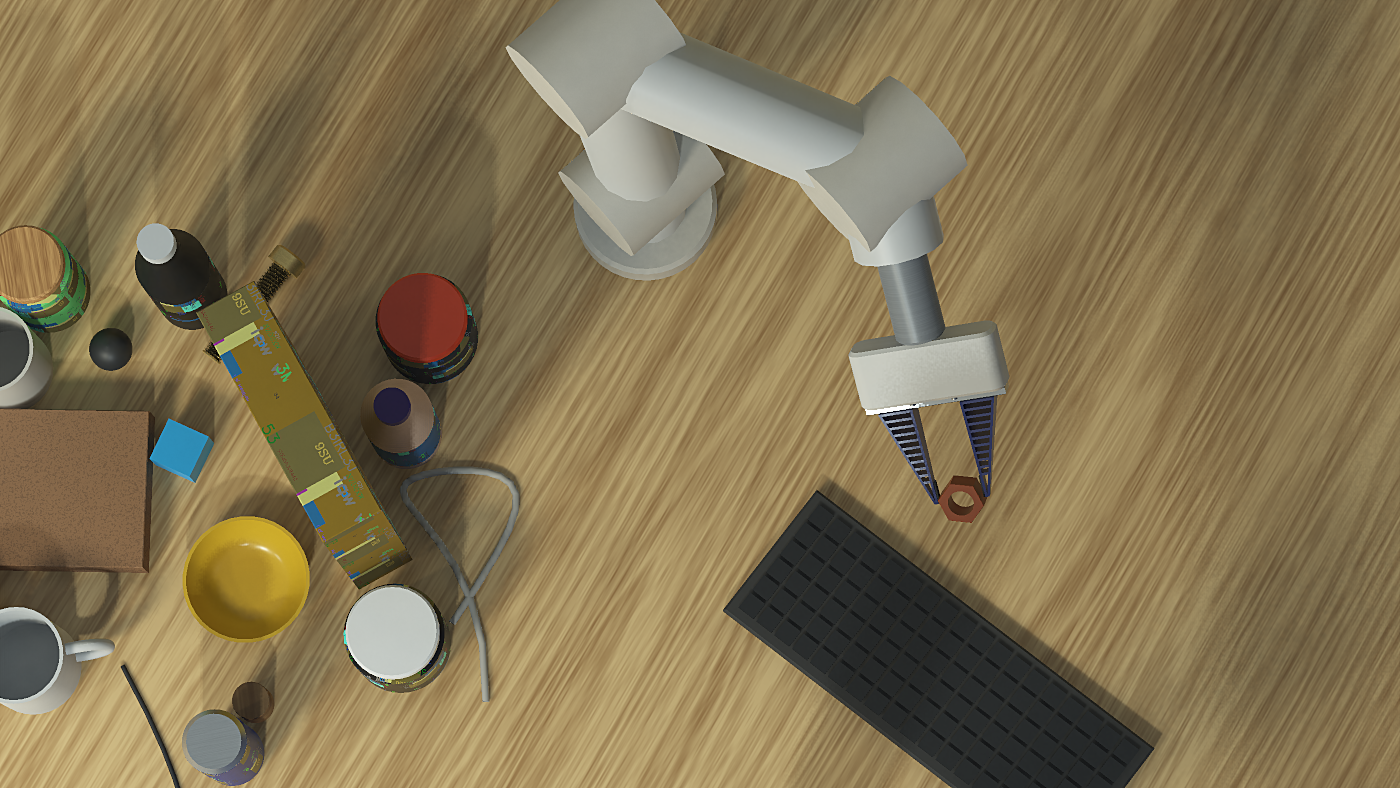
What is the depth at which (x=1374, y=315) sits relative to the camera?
3.653 metres

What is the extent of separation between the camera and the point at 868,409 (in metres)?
3.357

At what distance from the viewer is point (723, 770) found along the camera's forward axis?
3596mm

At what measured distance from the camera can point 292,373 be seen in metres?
3.348

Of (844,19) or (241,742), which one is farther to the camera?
(844,19)

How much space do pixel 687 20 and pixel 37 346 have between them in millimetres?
627

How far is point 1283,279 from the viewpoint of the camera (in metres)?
3.659

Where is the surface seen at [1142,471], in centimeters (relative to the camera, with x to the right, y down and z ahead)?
(37.7, 6.6, 363.3)

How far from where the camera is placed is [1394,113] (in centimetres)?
368.2

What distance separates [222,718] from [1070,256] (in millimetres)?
826

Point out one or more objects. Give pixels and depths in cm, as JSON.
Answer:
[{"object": "nut", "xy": [960, 511], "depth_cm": 338.8}, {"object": "can", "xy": [223, 747], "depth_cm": 347.0}]

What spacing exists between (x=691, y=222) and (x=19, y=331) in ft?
1.916

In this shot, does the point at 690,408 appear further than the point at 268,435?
Yes

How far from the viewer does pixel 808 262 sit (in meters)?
3.667

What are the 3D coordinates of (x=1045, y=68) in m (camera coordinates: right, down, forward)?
(0.299, -0.282, 3.693)

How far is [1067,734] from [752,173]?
0.553 meters

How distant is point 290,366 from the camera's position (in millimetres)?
3349
